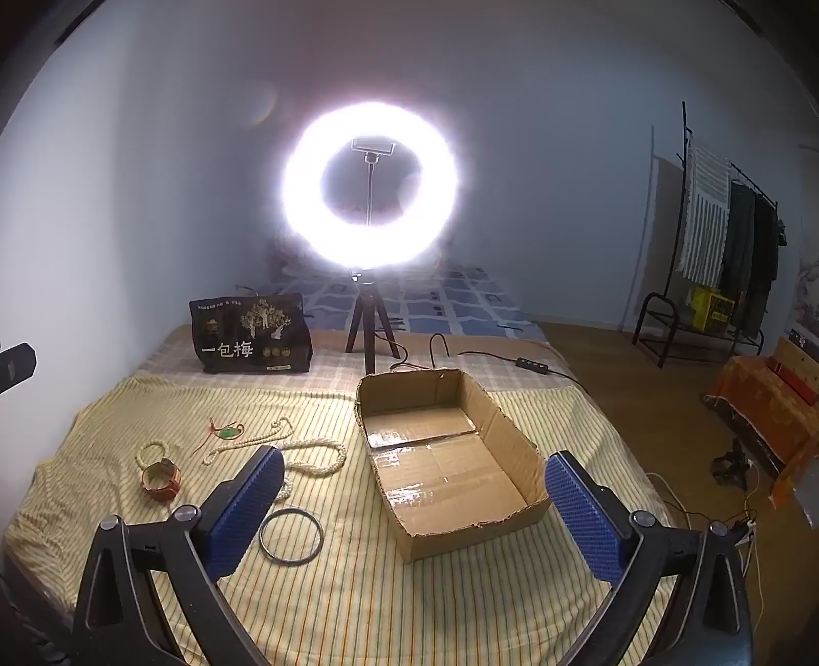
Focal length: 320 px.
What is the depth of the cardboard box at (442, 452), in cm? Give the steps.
Real size ≈ 18.4 cm
Edge pixels: (375, 474), (518, 429)
Apparent size = sqrt((518 - 375)^2 + (474 - 429)^2) = 150 px
Distance from the camera = focal length * real size / apparent size = 320 * 18.4 / 150 = 39.3 cm
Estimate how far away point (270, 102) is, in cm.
86.8
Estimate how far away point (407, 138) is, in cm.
41.1
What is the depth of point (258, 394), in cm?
48.8
